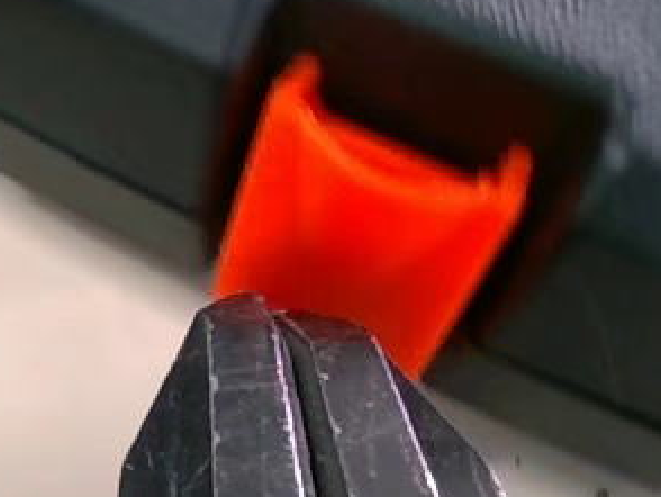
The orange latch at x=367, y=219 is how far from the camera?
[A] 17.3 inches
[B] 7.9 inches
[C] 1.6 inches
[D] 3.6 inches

[D]

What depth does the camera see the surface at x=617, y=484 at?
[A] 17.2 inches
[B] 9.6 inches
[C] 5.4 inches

[C]

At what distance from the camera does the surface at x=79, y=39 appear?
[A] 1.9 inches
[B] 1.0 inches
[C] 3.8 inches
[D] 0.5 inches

[C]

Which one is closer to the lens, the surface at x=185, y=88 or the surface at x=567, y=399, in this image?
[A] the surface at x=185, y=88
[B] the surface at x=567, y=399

[A]

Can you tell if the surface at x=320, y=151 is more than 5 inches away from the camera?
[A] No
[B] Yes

[A]

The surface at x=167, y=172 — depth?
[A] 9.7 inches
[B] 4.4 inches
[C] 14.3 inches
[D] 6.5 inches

[B]

